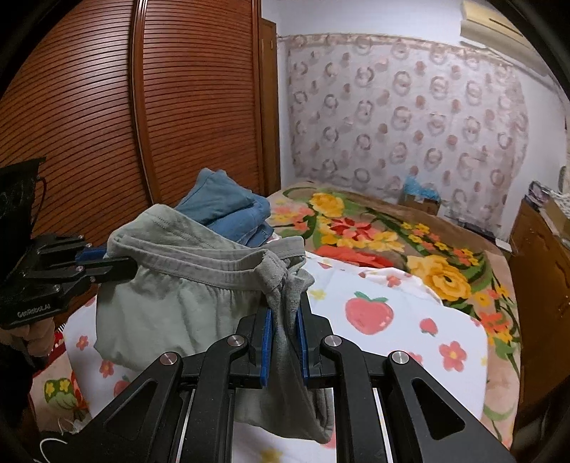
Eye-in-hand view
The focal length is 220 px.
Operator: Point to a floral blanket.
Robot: 374,232
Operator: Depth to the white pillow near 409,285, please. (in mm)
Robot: Not in this picture
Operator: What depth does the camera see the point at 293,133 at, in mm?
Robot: 1978 millimeters
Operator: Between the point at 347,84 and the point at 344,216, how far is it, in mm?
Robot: 1274 millimeters
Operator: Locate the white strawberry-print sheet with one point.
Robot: 392,321
